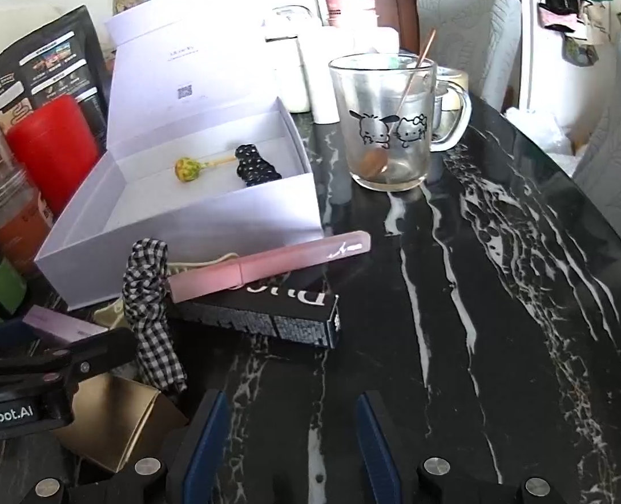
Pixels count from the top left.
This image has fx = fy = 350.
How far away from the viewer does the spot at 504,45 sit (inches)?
18.3 inches.
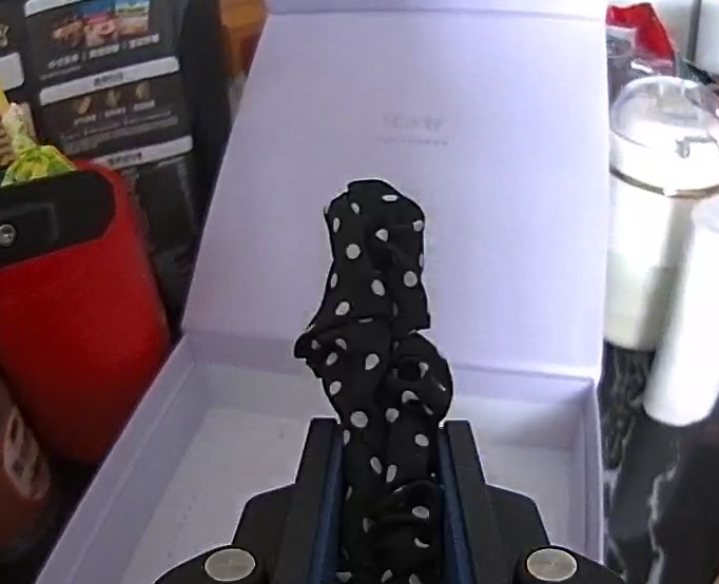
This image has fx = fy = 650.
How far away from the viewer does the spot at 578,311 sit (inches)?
12.3 inches.
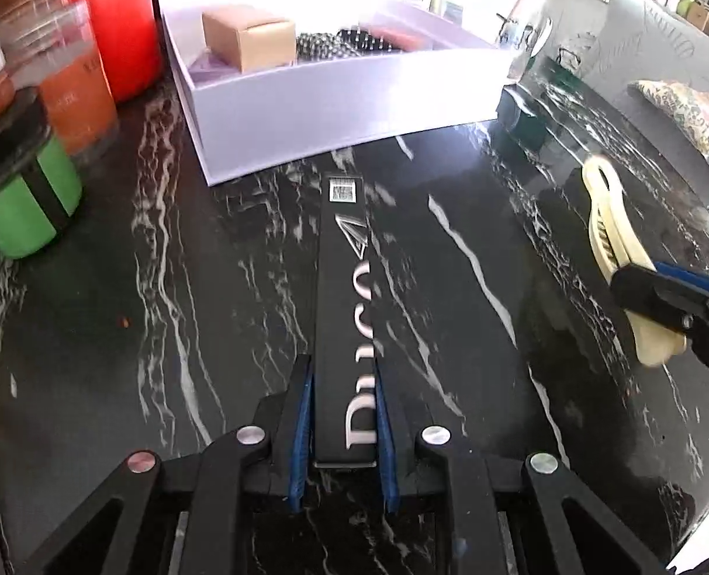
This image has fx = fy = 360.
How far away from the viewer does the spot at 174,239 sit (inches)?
6.3 inches.
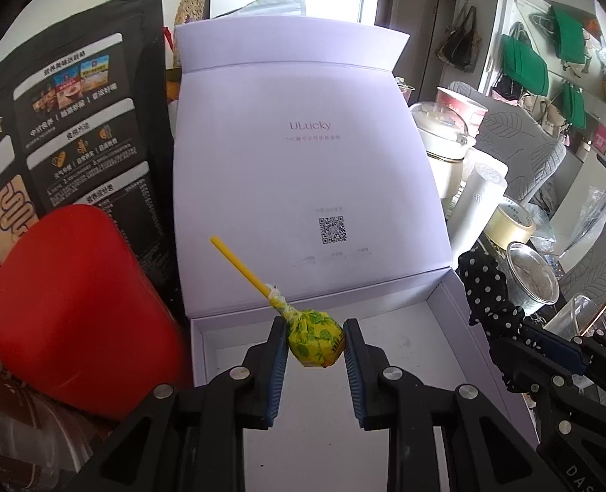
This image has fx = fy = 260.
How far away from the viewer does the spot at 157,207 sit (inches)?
6.9 inches.
